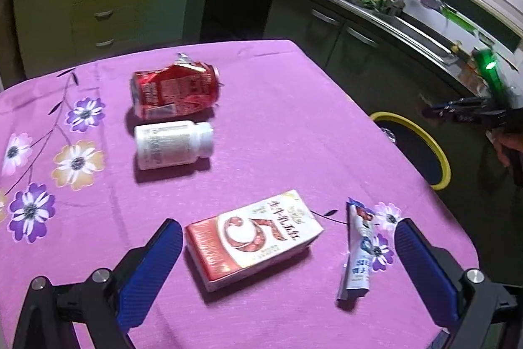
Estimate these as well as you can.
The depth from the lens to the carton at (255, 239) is 20.3 cm.
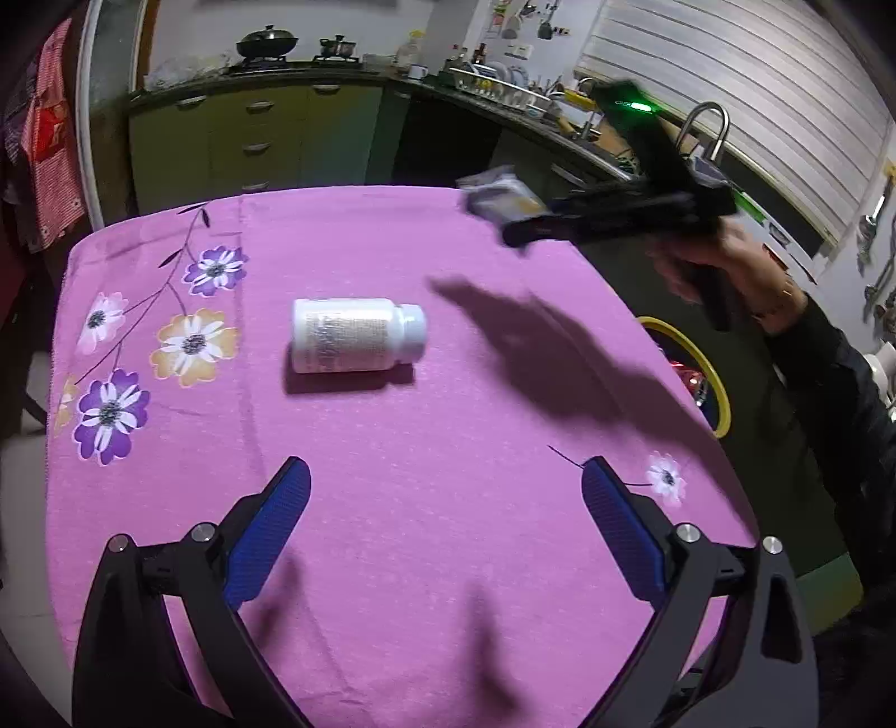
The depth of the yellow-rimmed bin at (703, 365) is 48.7 cm.
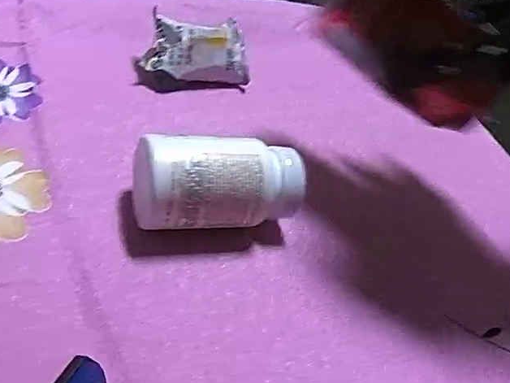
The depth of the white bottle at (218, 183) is 23.6 cm.
